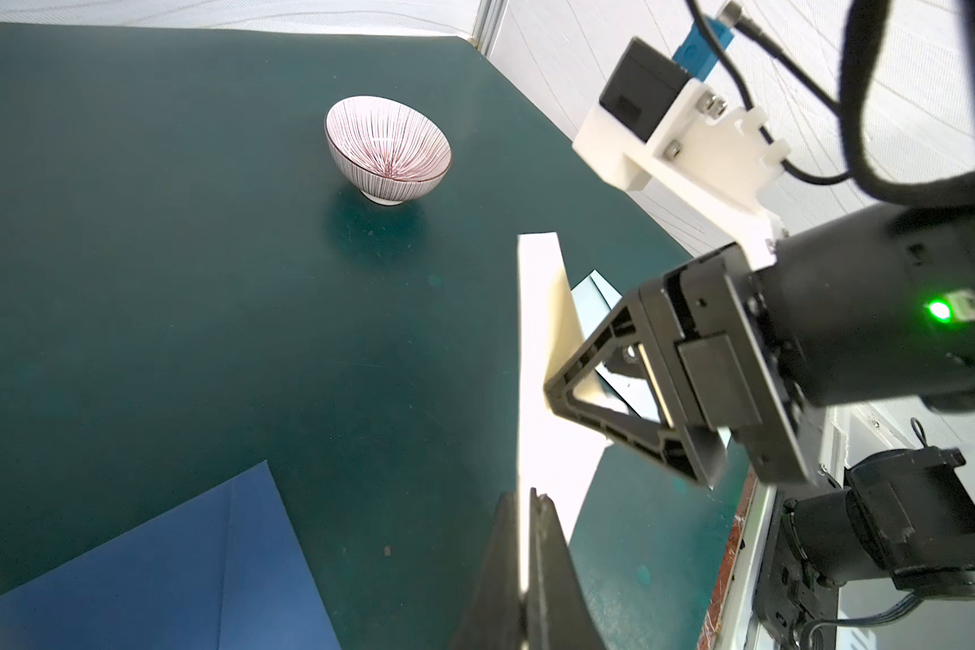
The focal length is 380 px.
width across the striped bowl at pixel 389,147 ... 11.3 centimeters
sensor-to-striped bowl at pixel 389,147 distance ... 39.5 centimeters
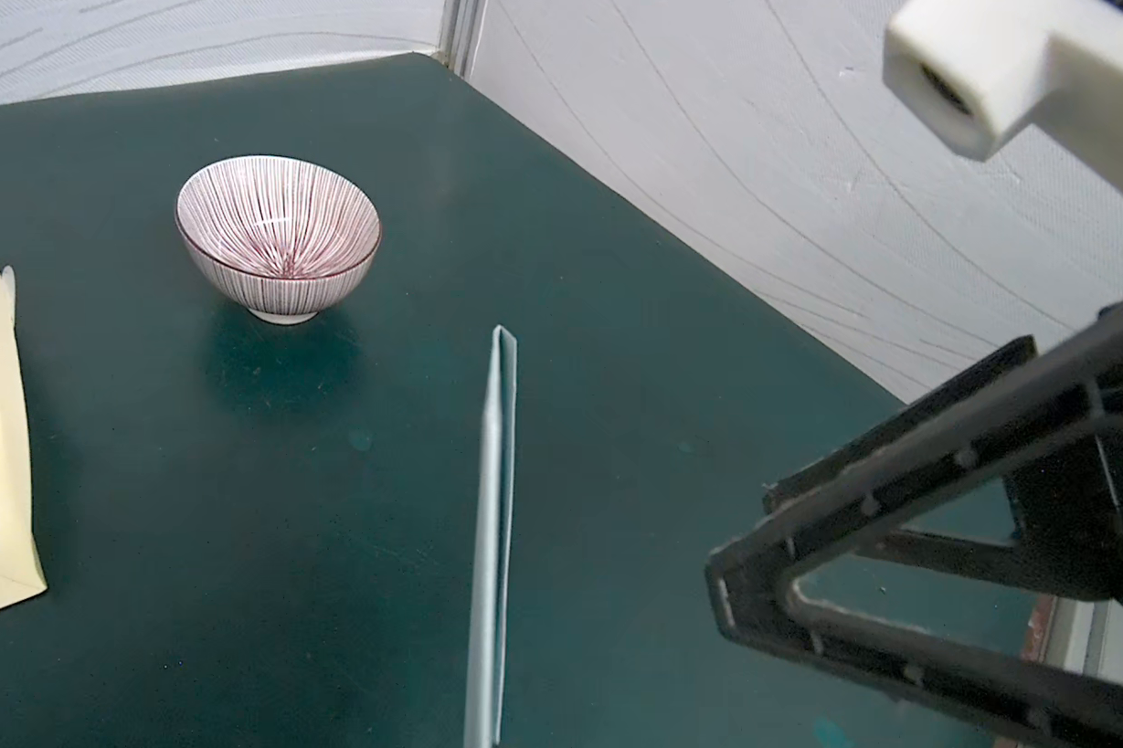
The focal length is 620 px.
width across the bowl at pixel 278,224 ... 11.5 centimeters
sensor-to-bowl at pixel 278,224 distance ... 39.4 centimeters
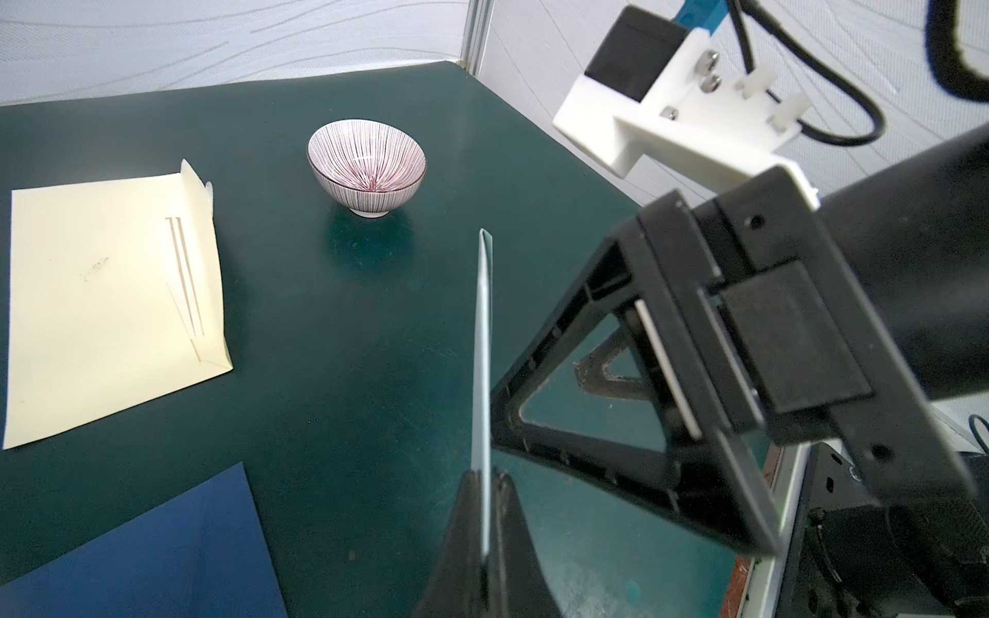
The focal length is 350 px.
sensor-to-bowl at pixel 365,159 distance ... 38.2 centimeters
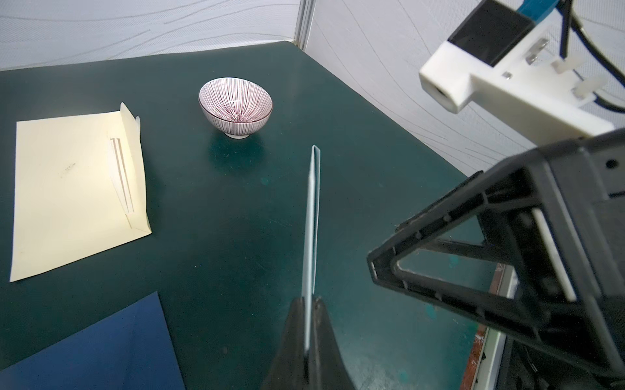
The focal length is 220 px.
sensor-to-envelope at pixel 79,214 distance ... 24.4 centimeters
